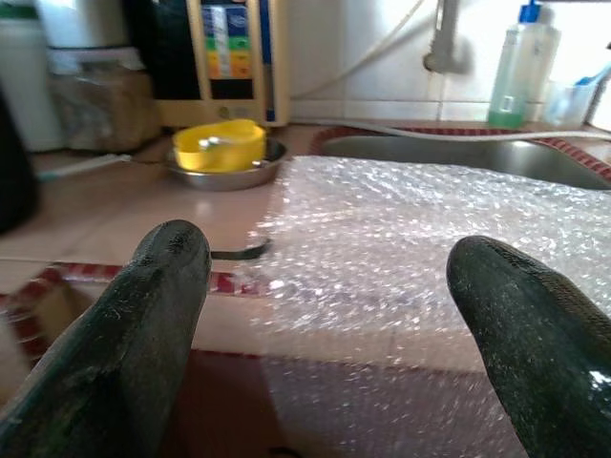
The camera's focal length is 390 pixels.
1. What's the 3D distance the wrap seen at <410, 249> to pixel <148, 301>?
About 26.2 centimetres, straight-line.
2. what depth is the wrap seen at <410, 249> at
Maybe 30.5 centimetres.
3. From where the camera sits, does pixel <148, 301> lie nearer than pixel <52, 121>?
Yes.
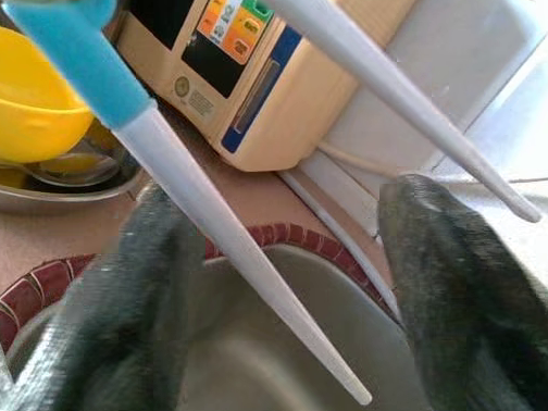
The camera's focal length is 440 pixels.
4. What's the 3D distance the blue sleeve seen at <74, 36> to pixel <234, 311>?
About 37.8 centimetres, straight-line.
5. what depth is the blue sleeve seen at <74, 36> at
Maybe 5.3 centimetres.
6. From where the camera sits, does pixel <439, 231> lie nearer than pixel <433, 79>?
Yes.
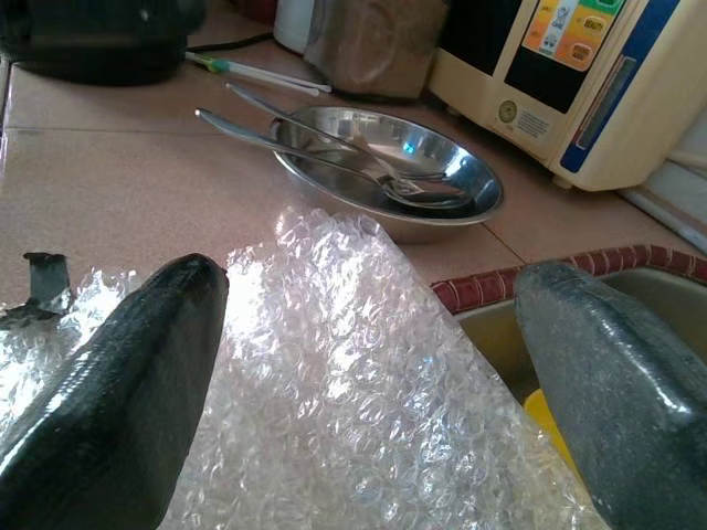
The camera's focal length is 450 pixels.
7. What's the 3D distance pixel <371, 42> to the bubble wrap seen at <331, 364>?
About 37.4 centimetres, straight-line.
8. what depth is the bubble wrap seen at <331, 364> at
Maybe 14.2 centimetres.
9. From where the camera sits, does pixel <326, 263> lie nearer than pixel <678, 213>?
Yes.
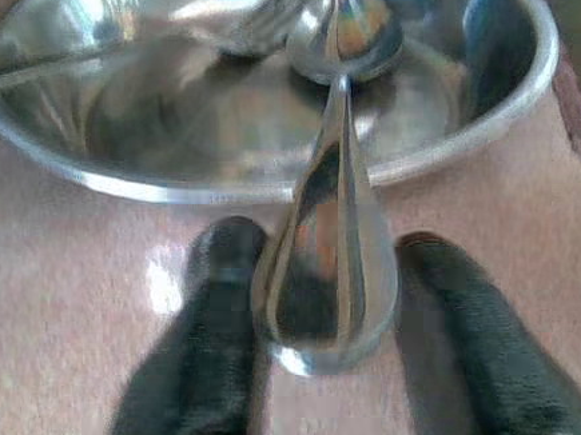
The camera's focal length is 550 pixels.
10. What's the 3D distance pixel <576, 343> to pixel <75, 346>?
About 11.3 centimetres, straight-line.
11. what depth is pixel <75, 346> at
Maybe 12.3 centimetres.
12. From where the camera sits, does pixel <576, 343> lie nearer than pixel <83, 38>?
Yes.
